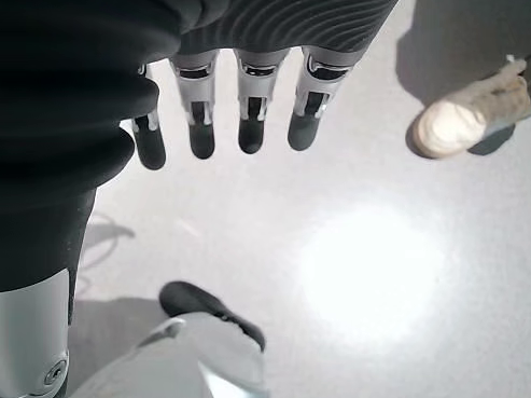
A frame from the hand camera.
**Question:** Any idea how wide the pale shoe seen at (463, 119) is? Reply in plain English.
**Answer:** About 90 mm.

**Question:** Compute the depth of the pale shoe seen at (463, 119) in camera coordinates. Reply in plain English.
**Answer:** Looks like 531 mm.

